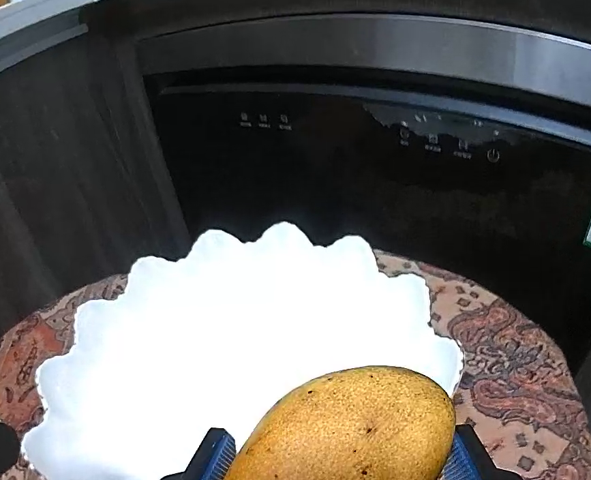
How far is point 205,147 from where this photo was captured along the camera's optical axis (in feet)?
1.75

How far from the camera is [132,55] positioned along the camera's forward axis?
50.5 centimetres

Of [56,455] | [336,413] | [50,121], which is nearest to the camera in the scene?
[336,413]

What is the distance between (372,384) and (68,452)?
24.0 centimetres

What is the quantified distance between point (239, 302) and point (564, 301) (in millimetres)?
314

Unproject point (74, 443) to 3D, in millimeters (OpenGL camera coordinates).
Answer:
(-157, -130, -235)

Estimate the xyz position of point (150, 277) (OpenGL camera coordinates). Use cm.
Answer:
(-12.1, -2.8, -33.4)

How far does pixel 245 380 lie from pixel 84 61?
471 millimetres

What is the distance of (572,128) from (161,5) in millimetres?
448

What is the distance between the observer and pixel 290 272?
1.084ft

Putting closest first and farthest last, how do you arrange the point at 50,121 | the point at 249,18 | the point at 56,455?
the point at 56,455 → the point at 249,18 → the point at 50,121

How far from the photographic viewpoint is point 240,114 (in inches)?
18.43

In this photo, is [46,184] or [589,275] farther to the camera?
[46,184]

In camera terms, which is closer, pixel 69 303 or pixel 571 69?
pixel 571 69

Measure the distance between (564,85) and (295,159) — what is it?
0.943 feet

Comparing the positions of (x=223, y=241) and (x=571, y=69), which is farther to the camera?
(x=223, y=241)

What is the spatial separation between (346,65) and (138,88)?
1.050 ft

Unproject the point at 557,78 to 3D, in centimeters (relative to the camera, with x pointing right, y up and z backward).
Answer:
(19.1, 13.4, -25.8)

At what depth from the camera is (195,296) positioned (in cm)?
33.7

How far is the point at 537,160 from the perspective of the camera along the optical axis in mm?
305

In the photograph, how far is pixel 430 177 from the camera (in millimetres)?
380

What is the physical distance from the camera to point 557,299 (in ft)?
1.18

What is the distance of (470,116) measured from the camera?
32.3cm
